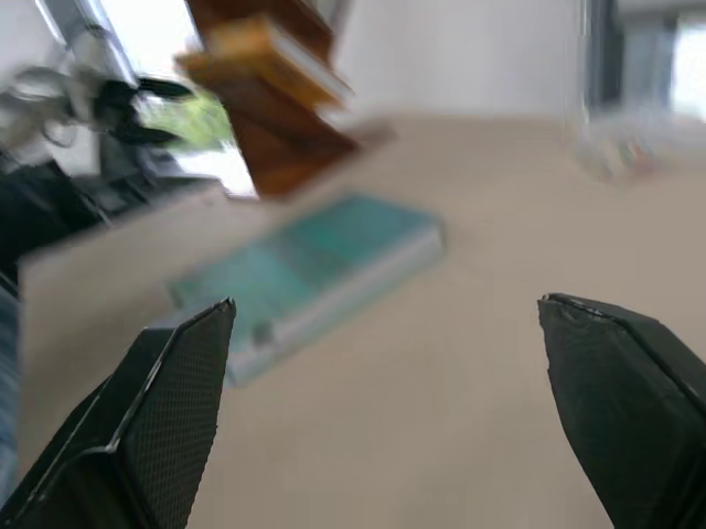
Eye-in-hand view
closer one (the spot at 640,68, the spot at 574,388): The spot at 574,388.
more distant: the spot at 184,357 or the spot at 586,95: The spot at 586,95.
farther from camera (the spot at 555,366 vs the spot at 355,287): The spot at 355,287.
